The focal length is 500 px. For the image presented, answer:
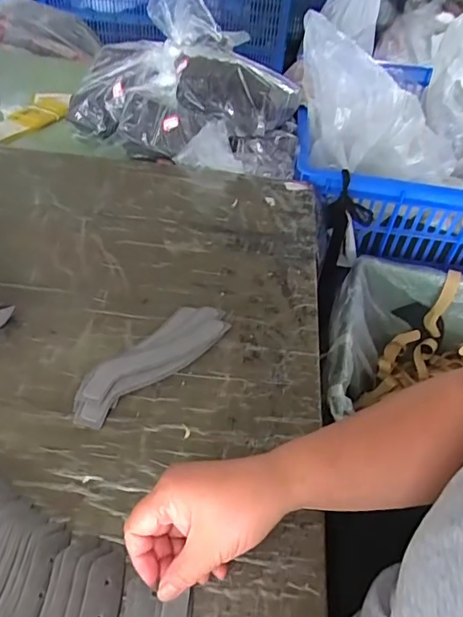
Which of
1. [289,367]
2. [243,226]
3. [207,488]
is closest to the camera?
[207,488]

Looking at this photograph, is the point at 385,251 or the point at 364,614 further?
the point at 385,251

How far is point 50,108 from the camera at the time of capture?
0.949 m

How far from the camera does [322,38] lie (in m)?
0.668

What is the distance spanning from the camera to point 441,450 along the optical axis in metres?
0.360

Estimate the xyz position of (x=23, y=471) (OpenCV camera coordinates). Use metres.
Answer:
(-0.174, 0.137, 0.415)

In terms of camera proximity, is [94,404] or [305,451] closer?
[305,451]

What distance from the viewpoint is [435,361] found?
833mm

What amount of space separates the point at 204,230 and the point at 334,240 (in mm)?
238

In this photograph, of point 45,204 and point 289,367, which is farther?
point 45,204

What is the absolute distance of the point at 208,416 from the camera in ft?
1.508

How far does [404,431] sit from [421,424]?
0.014m

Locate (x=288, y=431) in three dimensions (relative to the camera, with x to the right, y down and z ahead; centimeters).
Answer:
(5.2, 11.3, 45.5)

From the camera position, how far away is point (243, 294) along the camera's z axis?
56.9cm

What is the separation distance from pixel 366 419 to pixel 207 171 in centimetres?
47.2

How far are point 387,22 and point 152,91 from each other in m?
1.360

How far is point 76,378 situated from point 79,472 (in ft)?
0.325

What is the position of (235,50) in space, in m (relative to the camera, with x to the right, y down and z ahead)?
(0.007, -0.435, 0.835)

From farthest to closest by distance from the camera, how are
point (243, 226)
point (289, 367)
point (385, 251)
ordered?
point (385, 251), point (243, 226), point (289, 367)

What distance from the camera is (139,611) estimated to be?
34.6cm

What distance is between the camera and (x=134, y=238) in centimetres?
62.8

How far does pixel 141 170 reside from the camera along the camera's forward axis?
72.6 centimetres

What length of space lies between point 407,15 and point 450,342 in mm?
1480
